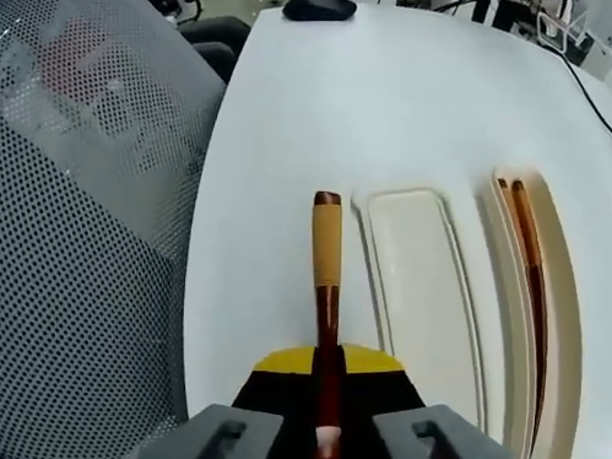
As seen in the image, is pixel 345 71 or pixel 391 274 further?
pixel 345 71

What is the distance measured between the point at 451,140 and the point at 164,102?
0.219m

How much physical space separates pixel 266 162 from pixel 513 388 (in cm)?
21.8

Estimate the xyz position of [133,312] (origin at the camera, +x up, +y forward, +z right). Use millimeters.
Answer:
(-49, 126, -105)

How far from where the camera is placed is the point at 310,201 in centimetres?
15.5

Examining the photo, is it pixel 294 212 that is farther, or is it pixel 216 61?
pixel 216 61

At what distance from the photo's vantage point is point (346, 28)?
24.8 centimetres

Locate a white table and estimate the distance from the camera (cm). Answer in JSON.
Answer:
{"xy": [409, 92], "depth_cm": 18.9}

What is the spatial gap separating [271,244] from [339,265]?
0.040m

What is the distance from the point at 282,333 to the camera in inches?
5.01

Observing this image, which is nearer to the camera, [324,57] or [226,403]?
[226,403]

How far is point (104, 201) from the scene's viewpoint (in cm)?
11.8

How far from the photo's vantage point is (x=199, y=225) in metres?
0.157

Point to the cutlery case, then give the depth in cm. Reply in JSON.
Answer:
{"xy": [422, 286], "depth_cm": 12.8}

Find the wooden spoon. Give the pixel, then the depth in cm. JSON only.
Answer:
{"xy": [324, 265], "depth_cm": 13.3}

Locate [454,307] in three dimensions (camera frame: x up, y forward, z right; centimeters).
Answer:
(-4.3, 12.1, 8.1)

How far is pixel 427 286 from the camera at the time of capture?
5.04 inches

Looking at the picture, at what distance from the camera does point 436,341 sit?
0.116 m

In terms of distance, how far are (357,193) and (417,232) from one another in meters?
0.043

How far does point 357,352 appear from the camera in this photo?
97 millimetres
